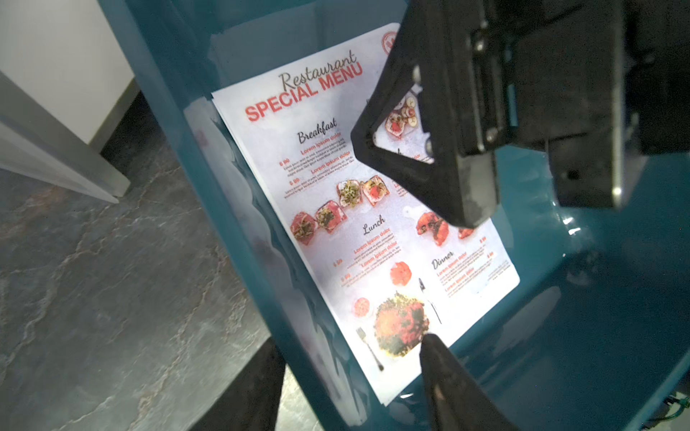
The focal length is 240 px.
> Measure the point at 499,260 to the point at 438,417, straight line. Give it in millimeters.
144 mm
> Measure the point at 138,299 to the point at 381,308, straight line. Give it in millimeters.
147 mm
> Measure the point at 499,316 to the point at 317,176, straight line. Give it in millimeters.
169 mm
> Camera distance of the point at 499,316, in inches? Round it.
7 in
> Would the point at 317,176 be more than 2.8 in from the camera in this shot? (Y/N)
Y
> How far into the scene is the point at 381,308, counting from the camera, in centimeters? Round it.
16 cm
